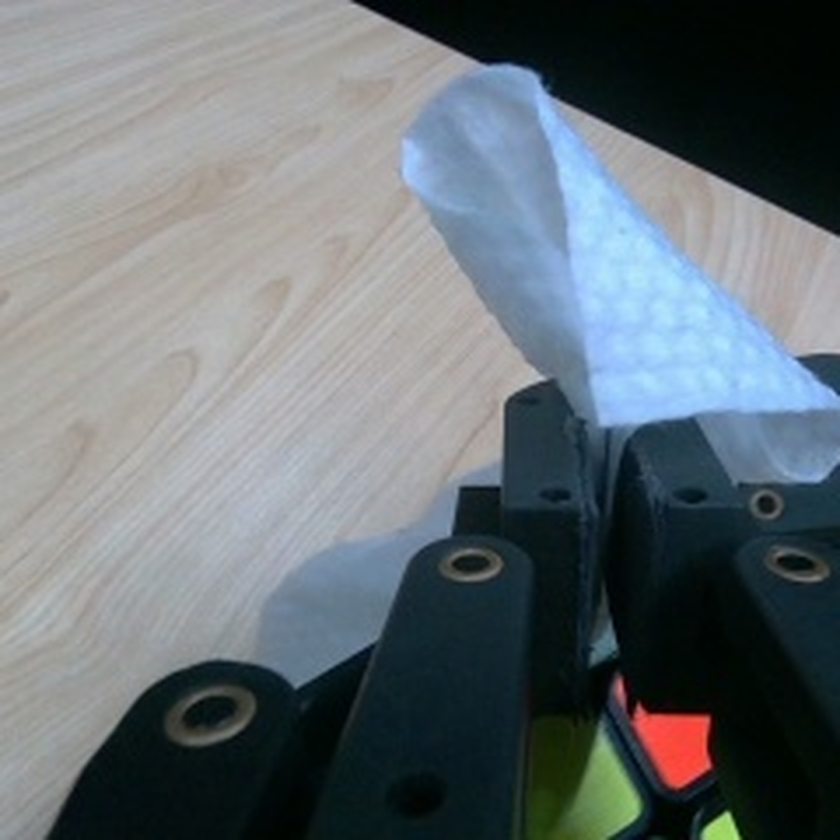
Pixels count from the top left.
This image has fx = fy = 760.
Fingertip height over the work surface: 0.113 m
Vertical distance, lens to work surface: 0.200 m
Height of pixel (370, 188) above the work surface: 0.000 m
